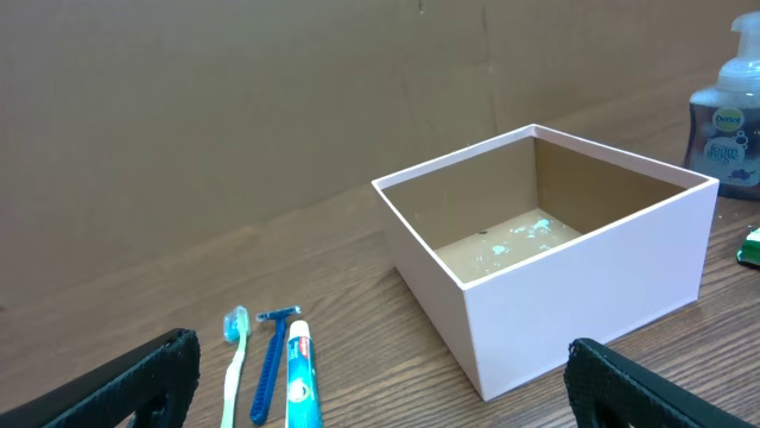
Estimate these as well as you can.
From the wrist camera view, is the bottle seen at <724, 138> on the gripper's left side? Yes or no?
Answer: No
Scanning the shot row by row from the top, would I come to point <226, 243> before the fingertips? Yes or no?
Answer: Yes
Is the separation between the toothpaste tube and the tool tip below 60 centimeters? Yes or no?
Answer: Yes
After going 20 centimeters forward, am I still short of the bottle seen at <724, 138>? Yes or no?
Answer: Yes
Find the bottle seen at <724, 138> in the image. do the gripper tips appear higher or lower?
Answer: Lower
